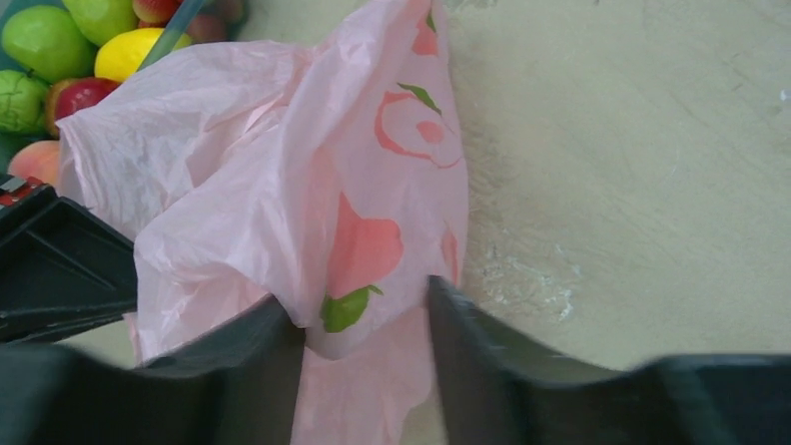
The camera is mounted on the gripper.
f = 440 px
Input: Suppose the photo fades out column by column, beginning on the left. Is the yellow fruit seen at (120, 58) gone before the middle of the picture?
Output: yes
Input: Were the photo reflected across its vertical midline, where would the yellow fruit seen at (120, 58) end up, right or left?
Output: right
